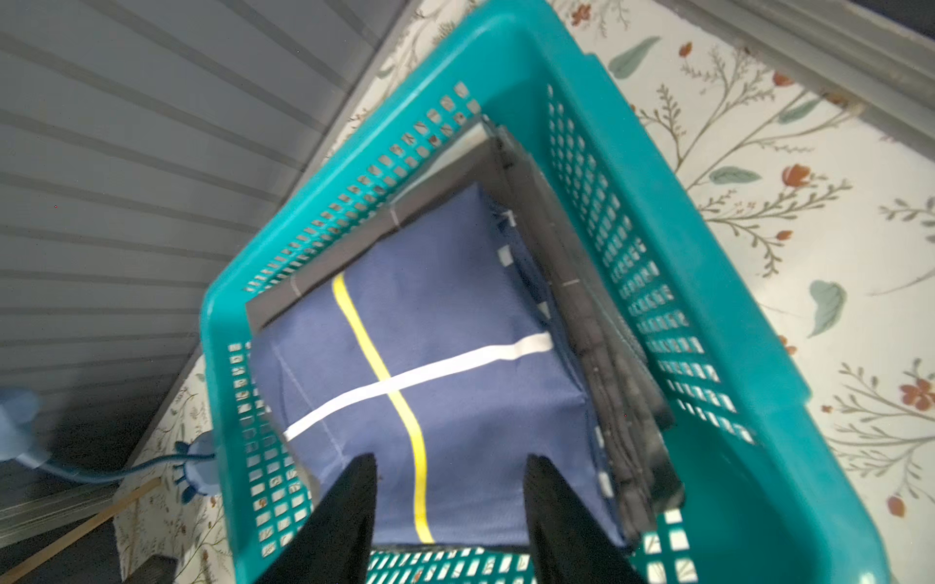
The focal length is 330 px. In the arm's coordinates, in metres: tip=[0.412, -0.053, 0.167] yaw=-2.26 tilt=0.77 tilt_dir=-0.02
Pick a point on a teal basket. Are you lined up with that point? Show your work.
Teal basket: at (771, 521)
Going straight down, the gripper lands at: (537, 418)
Error right in the image ≈ 0.082 m
Error up in the image ≈ -0.022 m
Image right, in the arm's axes = (cos(yaw), sin(yaw)) = (cos(-2.26), sin(-2.26)) = (-0.636, -0.772)
Image up, in the arm's axes = (-sin(yaw), cos(yaw)) = (0.772, -0.636)
Move = error right × image right + error up × image up = 0.082 × (-0.636, -0.772) + (-0.022) × (0.772, -0.636) = (-0.069, -0.049) m
New position = tip + move = (0.412, -0.053) + (-0.069, -0.049) = (0.343, -0.102) m
Distance to move = √((-0.069)² + (-0.049)²) = 0.085 m
Lined up (within 0.02 m)? 0.085 ≥ 0.02, so no
